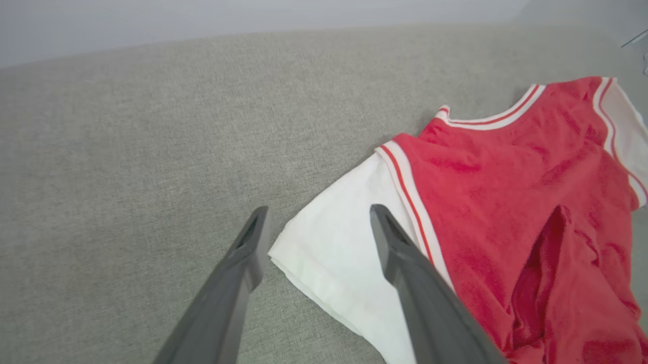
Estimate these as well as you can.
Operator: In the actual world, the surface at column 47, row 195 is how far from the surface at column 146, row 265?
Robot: 9.3cm
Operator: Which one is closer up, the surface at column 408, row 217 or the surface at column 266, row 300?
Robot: the surface at column 266, row 300
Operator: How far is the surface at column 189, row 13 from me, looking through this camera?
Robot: 33.8cm
